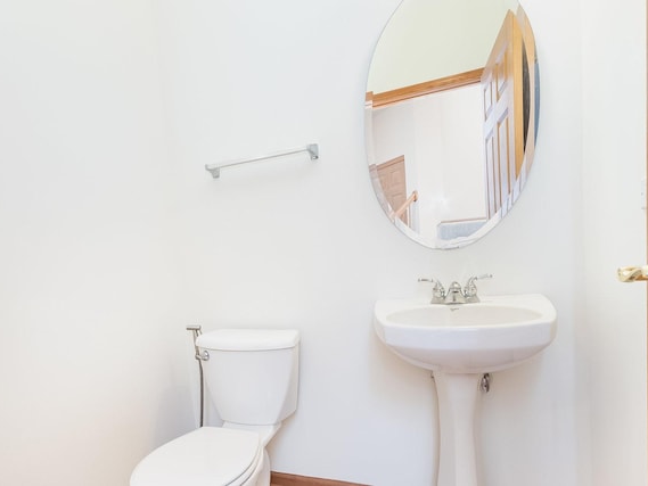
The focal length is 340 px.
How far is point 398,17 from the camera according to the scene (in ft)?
3.98

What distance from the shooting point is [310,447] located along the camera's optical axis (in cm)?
141

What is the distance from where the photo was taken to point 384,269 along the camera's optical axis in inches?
50.6

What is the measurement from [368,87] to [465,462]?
130 cm

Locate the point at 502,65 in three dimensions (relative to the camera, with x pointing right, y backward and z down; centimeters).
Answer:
(59, -116, -59)

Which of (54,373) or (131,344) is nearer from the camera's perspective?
(54,373)

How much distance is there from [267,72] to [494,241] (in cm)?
107

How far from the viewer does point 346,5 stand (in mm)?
1271

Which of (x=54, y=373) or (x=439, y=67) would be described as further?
(x=439, y=67)

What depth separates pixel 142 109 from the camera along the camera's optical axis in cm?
140

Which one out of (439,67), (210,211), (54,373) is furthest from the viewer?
(210,211)

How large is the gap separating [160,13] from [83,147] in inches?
29.9

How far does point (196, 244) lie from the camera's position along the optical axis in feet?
4.93

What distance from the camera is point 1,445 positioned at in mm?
878

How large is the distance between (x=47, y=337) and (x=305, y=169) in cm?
101

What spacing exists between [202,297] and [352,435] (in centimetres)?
85

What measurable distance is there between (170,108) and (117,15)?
1.21 feet

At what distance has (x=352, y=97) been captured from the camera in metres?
1.29

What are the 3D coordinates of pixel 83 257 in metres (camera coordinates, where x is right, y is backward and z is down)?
(-0.81, -1.12, 0.05)

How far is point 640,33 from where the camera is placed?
0.75 meters

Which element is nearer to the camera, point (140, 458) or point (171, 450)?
point (171, 450)

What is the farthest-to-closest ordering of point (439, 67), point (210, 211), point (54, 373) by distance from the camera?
point (210, 211), point (439, 67), point (54, 373)

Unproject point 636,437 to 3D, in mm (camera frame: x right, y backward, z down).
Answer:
(733, -833, 458)
